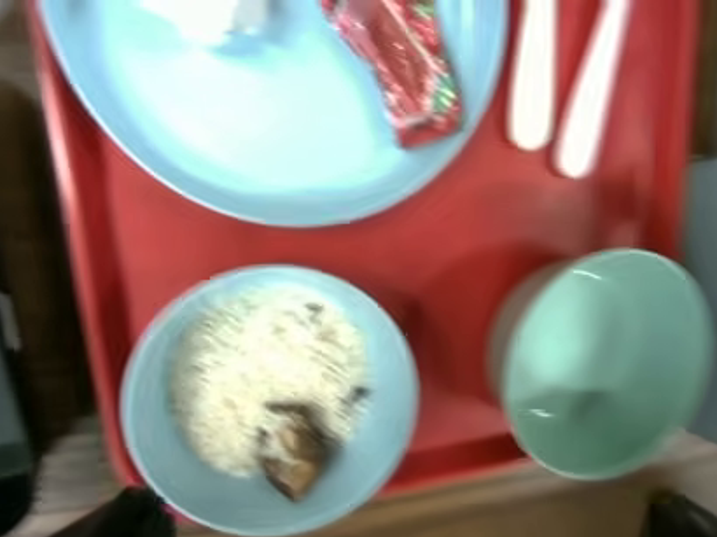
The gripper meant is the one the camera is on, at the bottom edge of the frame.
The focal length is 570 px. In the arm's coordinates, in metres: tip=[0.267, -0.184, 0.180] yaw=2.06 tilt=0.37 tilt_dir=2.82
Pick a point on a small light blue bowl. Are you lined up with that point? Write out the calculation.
Small light blue bowl: pixel (233, 504)
Spot straight below the gripper: (300, 312)
Gap right in the image ≈ -0.034 m
Gap up in the image ≈ -0.081 m
Image right, in the arm's axes = (cos(yaw), sin(yaw)) = (cos(2.06), sin(2.06)) = (-0.470, 0.883)
Image up, in the arm's axes = (-sin(yaw), cos(yaw)) = (-0.883, -0.470)
Move = gap right * image right + gap up * image up = -0.034 * (-0.470, 0.883) + (-0.081) * (-0.883, -0.470) = (0.088, 0.008) m
Goal = tip + move = (0.267, -0.184) + (0.088, 0.008) = (0.355, -0.176) m
Distance to move = sqrt(0.088^2 + 0.008^2) = 0.088 m
Lined up (within 0.02 m)? 0.088 >= 0.02, so no
